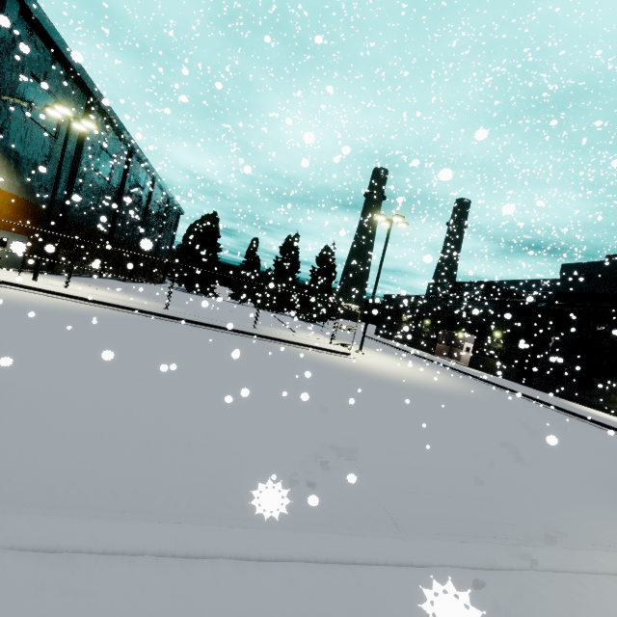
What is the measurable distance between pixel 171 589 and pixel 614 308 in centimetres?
2910

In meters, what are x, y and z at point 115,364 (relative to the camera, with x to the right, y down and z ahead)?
(-4.90, 1.43, 7.82)

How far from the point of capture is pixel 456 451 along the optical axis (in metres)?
7.49

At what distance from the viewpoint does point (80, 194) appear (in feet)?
93.1

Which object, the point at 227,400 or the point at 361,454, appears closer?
the point at 227,400

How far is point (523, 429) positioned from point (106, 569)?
13.5 metres

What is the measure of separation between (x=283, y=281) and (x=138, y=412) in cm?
4572

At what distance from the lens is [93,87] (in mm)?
24797

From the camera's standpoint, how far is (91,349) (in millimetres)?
8594

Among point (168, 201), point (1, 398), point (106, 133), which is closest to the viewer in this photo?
point (1, 398)

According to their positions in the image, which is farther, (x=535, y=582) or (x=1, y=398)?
(x=1, y=398)

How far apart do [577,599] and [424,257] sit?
14.5 ft

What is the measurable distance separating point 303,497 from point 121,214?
43.4m

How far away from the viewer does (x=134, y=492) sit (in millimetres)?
3611

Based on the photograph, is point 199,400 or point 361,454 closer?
point 361,454

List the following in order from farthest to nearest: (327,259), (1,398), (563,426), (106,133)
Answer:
(327,259)
(106,133)
(563,426)
(1,398)

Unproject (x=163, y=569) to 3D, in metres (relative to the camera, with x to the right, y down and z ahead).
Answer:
(-1.17, 2.10, 2.49)

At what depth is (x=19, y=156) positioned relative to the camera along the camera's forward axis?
20469mm

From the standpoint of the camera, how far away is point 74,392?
18.9 feet

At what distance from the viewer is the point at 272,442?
18.6 feet

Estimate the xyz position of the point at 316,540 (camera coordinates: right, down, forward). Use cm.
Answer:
(8, 235, 312)

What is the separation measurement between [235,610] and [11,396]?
524cm

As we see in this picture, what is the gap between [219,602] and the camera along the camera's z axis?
7.63 ft
